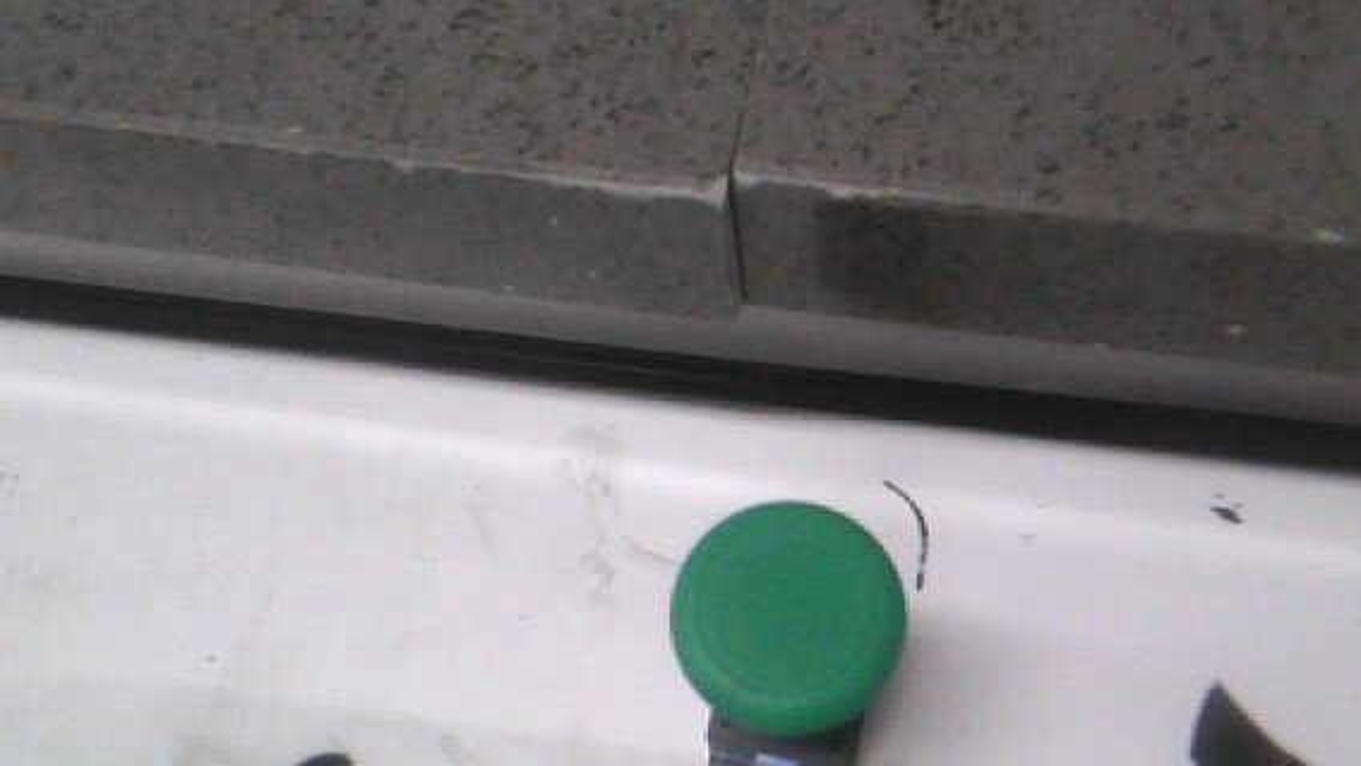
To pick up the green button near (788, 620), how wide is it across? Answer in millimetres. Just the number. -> 38
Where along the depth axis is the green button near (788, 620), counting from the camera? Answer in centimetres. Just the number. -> 18.7
